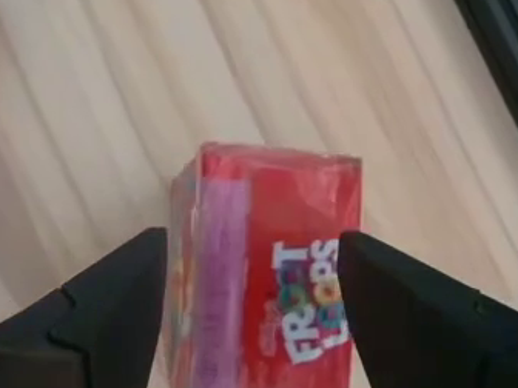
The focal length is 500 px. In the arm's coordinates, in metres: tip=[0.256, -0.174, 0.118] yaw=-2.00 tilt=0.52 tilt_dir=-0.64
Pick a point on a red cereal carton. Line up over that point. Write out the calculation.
Red cereal carton: at (267, 282)
Where the gripper would land: (256, 246)
Offset right in the image: about 0.002 m
Offset up in the image: about -0.009 m
Image right, in the arm's axes = (cos(yaw), sin(yaw)) = (cos(-2.00), sin(-2.00)) = (-0.416, -0.909)
Image up, in the arm's axes = (-sin(yaw), cos(yaw)) = (0.909, -0.416)
Move = offset right * image right + offset up * image up = 0.002 * (-0.416, -0.909) + (-0.009) * (0.909, -0.416) = (-0.009, 0.002) m
Target = tip + move = (0.256, -0.174) + (-0.009, 0.002) = (0.247, -0.172) m
Distance to move = sqrt((-0.009)^2 + 0.002^2) = 0.009 m
Lined up to begin with (within 0.02 m)? 0.009 < 0.02, so yes
